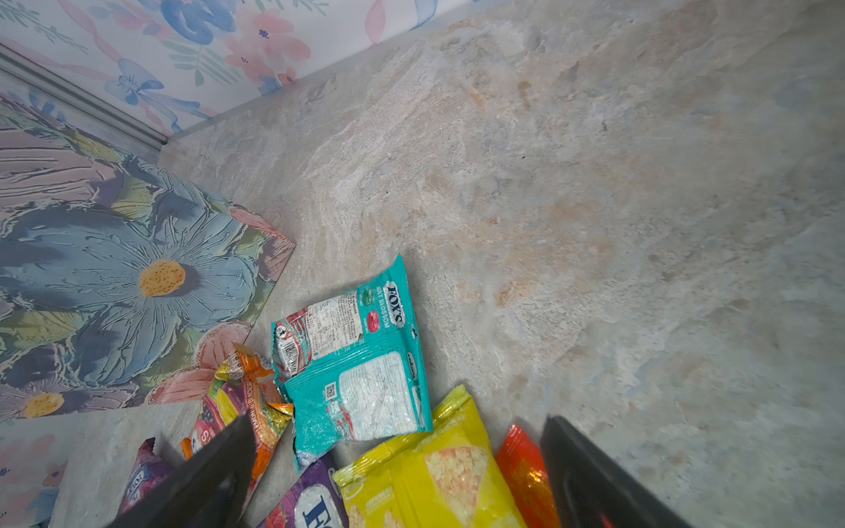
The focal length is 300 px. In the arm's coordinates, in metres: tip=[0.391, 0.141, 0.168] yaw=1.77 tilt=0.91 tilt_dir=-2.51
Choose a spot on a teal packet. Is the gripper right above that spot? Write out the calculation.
Teal packet: pixel (347, 350)
Spot straight below the gripper: (492, 397)
Error right in the picture ≈ -0.115 m
Error up in the picture ≈ 0.035 m
Picture right, in the arm's axes = (cos(yaw), sin(yaw)) = (cos(1.77), sin(1.77)) = (-0.198, 0.980)
Picture up, in the arm's axes = (-sin(yaw), cos(yaw)) = (-0.980, -0.198)
Move = error right · picture right + error up · picture up = -0.115 · (-0.198, 0.980) + 0.035 · (-0.980, -0.198) = (-0.012, -0.120) m
New position = tip + move = (0.391, 0.141) + (-0.012, -0.120) = (0.379, 0.021) m
Length of the move = √((-0.012)² + (-0.120)²) = 0.121 m
Lined up (within 0.02 m)? 0.121 ≥ 0.02, so no
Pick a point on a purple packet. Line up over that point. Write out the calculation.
Purple packet: pixel (309, 507)
Spot straight below the gripper: (492, 397)
Error right in the picture ≈ -0.152 m
Error up in the picture ≈ -0.082 m
Picture right, in the arm's axes = (cos(yaw), sin(yaw)) = (cos(1.77), sin(1.77)) = (-0.198, 0.980)
Picture up, in the arm's axes = (-sin(yaw), cos(yaw)) = (-0.980, -0.198)
Move = error right · picture right + error up · picture up = -0.152 · (-0.198, 0.980) + (-0.082) · (-0.980, -0.198) = (0.110, -0.133) m
New position = tip + move = (0.391, 0.141) + (0.110, -0.133) = (0.501, 0.008) m
Length of the move = √(0.110² + (-0.133)²) = 0.173 m
Lined up before moving (within 0.02 m)? 0.173 ≥ 0.02, so no
